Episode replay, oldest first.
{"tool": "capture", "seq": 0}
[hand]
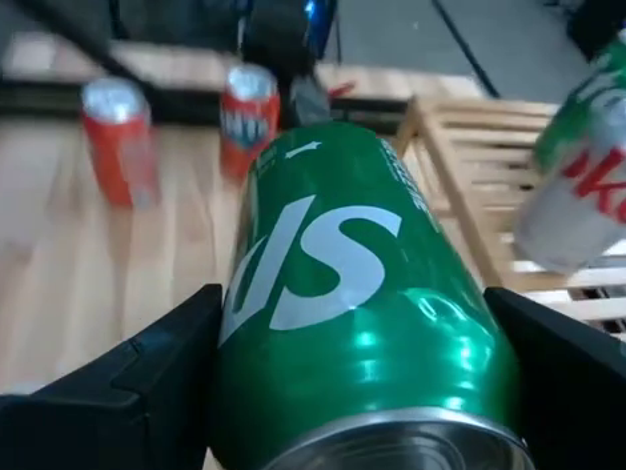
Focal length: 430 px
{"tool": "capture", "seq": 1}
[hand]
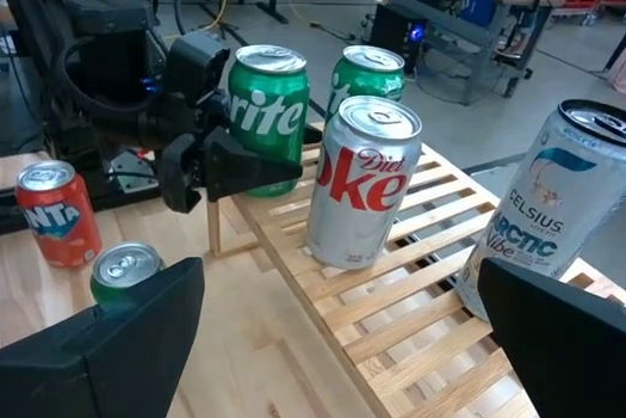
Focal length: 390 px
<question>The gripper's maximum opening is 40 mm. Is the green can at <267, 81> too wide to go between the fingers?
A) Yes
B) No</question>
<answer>A) Yes</answer>
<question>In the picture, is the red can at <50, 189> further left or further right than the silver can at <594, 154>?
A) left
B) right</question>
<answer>A) left</answer>
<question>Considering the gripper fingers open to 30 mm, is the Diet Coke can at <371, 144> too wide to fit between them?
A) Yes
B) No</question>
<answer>A) Yes</answer>
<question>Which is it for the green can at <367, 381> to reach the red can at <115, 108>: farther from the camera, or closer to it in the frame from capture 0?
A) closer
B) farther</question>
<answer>B) farther</answer>
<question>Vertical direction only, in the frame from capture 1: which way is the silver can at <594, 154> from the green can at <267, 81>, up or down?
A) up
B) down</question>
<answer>B) down</answer>
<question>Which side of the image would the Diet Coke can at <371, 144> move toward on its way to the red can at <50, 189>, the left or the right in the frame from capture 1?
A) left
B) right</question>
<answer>A) left</answer>
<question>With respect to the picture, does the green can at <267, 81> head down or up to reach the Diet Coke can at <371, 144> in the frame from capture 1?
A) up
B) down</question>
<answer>B) down</answer>
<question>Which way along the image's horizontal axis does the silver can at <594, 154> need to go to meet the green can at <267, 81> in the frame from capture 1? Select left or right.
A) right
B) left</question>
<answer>B) left</answer>
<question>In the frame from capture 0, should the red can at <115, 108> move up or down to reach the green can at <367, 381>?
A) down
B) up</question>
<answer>A) down</answer>
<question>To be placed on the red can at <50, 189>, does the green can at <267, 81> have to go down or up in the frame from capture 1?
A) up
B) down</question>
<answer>B) down</answer>
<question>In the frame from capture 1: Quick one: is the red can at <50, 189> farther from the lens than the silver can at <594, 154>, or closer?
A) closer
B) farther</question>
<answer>B) farther</answer>
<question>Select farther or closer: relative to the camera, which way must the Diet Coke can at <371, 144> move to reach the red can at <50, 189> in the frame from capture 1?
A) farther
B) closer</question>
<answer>A) farther</answer>
